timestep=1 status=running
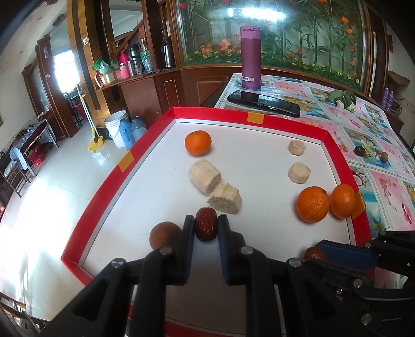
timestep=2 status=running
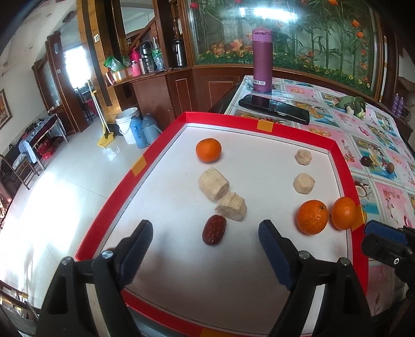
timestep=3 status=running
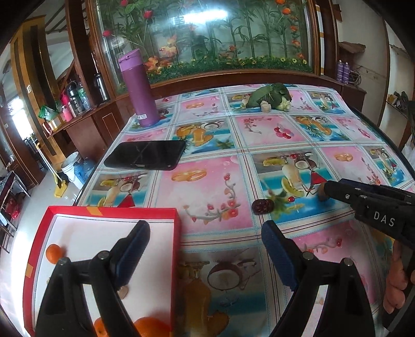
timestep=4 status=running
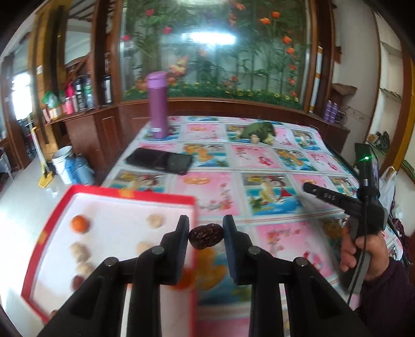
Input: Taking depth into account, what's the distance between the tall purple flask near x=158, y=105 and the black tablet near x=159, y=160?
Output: 198 millimetres
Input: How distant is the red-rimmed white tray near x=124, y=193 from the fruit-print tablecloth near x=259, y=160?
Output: 342 millimetres
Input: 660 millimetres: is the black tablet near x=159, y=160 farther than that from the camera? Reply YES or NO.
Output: NO
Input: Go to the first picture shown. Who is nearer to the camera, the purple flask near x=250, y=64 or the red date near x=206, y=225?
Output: The red date
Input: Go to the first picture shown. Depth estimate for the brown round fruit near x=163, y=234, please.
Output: 101 millimetres
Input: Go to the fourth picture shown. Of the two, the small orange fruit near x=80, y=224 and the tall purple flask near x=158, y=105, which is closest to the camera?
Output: The small orange fruit
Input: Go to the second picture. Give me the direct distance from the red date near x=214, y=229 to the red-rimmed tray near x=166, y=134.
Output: 154 millimetres
